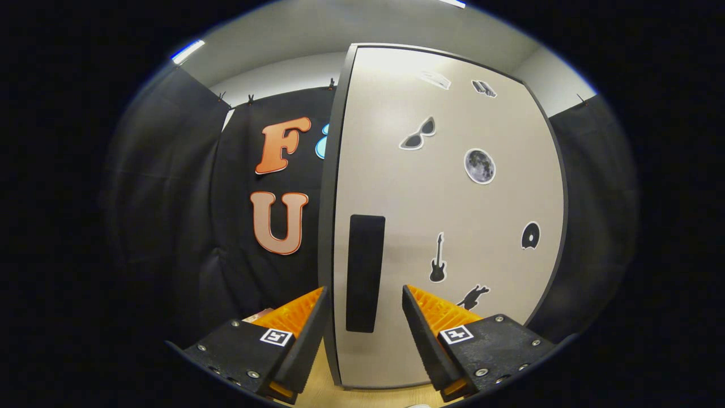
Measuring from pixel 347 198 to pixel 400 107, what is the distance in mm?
142

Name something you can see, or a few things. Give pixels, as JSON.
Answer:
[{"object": "dark handle", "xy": [365, 272]}]

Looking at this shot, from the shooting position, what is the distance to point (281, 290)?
0.691 meters

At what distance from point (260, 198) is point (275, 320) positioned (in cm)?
77.4

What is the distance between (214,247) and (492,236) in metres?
1.054

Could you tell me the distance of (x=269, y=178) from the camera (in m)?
0.721

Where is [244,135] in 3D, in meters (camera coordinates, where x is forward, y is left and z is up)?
(0.754, 0.659, 0.469)

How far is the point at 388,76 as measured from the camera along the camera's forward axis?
0.194 m

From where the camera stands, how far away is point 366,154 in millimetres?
193

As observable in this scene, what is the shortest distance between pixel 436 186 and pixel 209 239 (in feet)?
3.318

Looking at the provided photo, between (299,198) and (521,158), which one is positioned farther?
(299,198)

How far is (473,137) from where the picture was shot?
0.585 feet

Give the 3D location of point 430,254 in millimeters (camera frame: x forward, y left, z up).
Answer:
(182, -65, -51)

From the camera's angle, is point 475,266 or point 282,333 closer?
point 282,333

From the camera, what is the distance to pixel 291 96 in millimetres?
775

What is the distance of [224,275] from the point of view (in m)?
0.673

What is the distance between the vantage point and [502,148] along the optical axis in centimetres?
17.4

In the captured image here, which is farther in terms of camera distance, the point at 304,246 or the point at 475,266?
the point at 304,246
